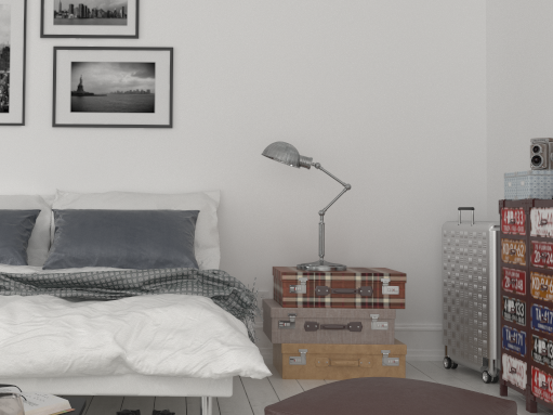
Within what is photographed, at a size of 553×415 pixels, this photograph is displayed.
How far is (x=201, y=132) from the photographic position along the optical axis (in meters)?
5.72

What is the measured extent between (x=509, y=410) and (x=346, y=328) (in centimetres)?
245

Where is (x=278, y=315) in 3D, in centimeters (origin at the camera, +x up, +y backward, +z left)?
(-56, -504, -1)

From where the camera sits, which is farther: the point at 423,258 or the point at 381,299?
the point at 423,258

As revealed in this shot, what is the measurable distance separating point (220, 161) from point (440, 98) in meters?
1.37

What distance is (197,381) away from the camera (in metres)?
3.44

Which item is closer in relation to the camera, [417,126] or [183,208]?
[183,208]

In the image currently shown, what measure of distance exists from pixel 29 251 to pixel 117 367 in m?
2.07

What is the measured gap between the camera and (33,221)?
5226 millimetres

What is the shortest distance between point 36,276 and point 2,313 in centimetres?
43

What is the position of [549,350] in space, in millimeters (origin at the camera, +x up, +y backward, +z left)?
(-592, -4190, -1126)

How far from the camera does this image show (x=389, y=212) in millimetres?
5833

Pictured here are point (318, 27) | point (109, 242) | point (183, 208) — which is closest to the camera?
point (109, 242)

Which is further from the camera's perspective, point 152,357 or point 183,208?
point 183,208

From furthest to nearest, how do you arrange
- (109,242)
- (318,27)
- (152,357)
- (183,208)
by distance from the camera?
(318,27)
(183,208)
(109,242)
(152,357)

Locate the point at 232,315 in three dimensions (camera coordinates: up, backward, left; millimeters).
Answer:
(-406, -3631, 169)

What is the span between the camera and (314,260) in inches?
228

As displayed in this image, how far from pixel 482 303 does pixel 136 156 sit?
6.94 ft

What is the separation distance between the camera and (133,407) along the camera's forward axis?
13.8 feet

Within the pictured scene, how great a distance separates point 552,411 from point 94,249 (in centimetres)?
232

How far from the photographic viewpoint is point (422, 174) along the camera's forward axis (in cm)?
586

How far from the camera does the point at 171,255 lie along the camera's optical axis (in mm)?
5007

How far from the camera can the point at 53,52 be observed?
18.4 ft
